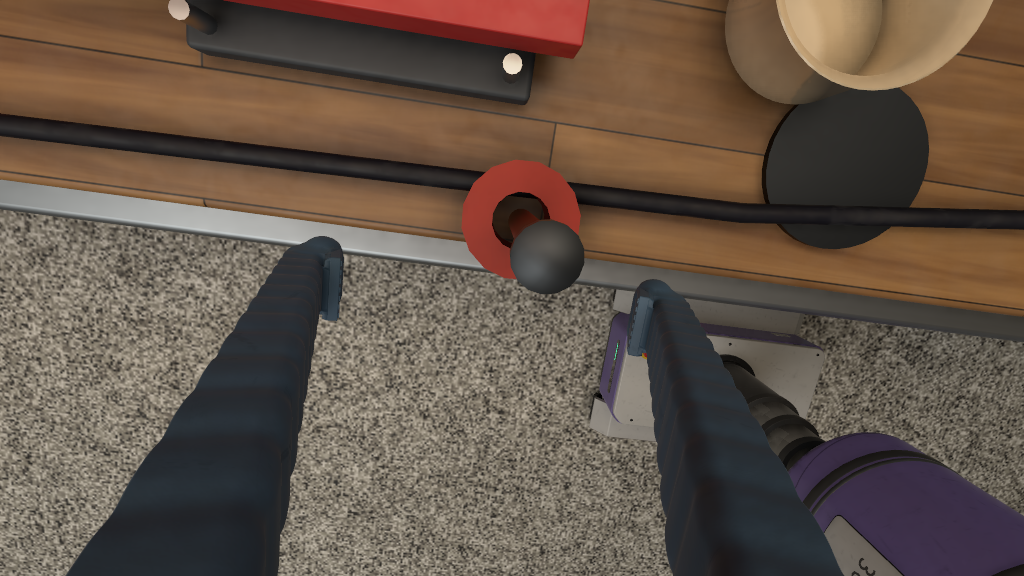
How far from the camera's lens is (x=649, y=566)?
167.1 centimetres

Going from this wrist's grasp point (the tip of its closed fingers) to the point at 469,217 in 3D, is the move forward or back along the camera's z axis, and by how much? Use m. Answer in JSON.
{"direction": "forward", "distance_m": 0.103}

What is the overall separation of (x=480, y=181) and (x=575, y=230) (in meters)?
0.10

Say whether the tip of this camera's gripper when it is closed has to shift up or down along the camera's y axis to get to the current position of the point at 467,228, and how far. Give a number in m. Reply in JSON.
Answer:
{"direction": "up", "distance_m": 0.057}

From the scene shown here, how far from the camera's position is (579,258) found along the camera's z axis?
0.771 ft

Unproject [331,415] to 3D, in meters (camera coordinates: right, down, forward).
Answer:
(-0.597, 0.422, 1.473)

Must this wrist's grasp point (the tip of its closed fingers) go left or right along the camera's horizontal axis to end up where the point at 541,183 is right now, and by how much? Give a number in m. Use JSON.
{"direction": "right", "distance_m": 0.041}

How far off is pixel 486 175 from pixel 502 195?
2.3 centimetres

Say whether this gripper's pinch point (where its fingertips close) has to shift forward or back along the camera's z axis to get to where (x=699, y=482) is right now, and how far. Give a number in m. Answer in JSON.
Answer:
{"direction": "back", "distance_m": 0.204}

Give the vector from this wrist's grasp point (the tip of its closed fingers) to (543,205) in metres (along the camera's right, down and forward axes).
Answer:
(0.045, -0.083, 0.131)

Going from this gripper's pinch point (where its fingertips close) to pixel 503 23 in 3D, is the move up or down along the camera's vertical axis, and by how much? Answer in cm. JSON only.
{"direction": "up", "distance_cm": 19.7}

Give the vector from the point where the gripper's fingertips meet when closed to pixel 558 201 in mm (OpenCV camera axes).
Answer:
(57, -82, 103)

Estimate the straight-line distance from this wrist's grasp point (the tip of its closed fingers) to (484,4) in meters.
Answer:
0.21

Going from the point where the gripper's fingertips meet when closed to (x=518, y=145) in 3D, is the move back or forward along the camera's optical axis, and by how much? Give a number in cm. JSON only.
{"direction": "forward", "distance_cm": 13.8}

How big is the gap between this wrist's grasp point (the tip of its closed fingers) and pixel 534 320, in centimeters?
113.3

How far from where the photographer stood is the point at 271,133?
42.8cm

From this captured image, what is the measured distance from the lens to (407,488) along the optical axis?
154.9cm

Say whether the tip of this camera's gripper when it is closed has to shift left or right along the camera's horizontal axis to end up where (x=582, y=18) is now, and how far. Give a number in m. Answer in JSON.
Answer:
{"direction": "right", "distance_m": 0.067}

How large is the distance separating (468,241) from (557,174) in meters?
0.10

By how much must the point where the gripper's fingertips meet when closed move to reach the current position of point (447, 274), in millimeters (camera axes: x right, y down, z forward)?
(-185, -45, 1078)
